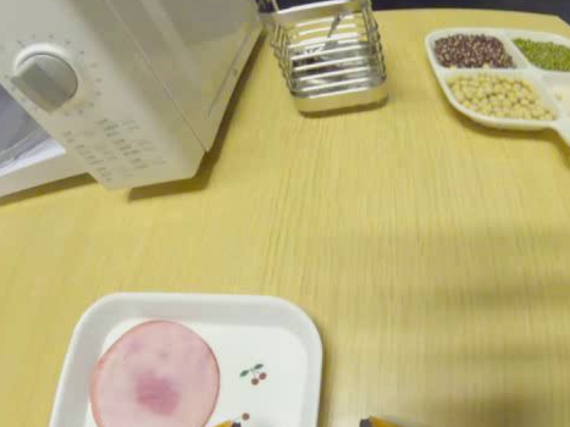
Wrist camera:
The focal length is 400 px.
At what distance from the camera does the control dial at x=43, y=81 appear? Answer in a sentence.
The control dial at x=43, y=81 lies at roughly 17.9 cm from the camera.
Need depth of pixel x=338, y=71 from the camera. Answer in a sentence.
From the viewpoint of this photo, pixel x=338, y=71 is 29.2 cm away.
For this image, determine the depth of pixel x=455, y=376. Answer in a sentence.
From where the picture was taken, pixel x=455, y=376 is about 15.2 cm away.
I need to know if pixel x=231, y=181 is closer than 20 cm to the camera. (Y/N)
N
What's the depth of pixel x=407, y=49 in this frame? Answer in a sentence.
From where the picture was taken, pixel x=407, y=49 is about 34.0 cm away.
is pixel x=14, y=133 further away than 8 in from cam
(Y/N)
Y
